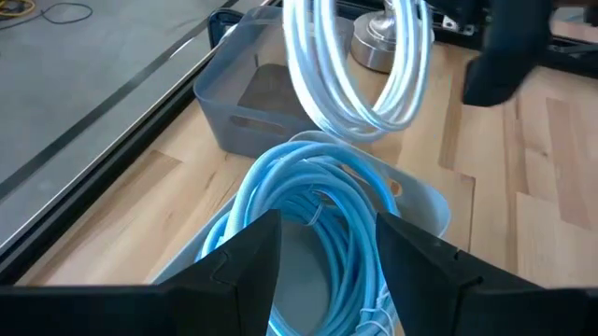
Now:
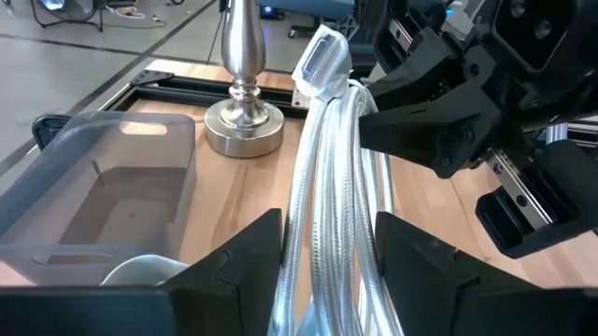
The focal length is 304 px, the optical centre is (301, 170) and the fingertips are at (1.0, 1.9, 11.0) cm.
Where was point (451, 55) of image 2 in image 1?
out of view
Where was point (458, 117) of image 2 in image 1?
out of view
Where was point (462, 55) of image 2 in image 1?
out of view
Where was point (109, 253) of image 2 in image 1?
[280, 123]
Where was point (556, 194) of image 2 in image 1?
out of view
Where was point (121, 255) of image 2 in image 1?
[287, 126]
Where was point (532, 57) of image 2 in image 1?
out of view
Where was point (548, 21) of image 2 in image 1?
out of view
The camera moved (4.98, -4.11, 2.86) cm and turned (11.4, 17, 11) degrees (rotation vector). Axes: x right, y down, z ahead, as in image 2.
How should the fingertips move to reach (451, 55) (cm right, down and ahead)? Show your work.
Match in image 1: out of view, so can't triangulate
Depth ≈ 17.5 cm
Right of the camera = (x - centre x) · depth / focal length = (451 - 301) · 17.5 / 304 = 8.6 cm
Down from the camera = (y - centre y) · depth / focal length = (55 - 170) · 17.5 / 304 = -6.6 cm
From the fingertips = (right, down, depth) - fingertips = (8.6, -6.6, 17.5) - (1.0, 1.9, 11.0) = (7.6, -8.5, 6.5) cm
Would closing now pinch that exact spot? no
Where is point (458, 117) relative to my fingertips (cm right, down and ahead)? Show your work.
Match in image 1: out of view, so can't triangulate
Depth ≈ 15.5 cm
Right of the camera = (x - centre x) · depth / focal length = (458 - 301) · 15.5 / 304 = 8.0 cm
Down from the camera = (y - centre y) · depth / focal length = (117 - 170) · 15.5 / 304 = -2.7 cm
From the fingertips = (right, down, depth) - fingertips = (8.0, -2.7, 15.5) - (1.0, 1.9, 11.0) = (7.0, -4.6, 4.5) cm
Would closing now pinch that exact spot? no
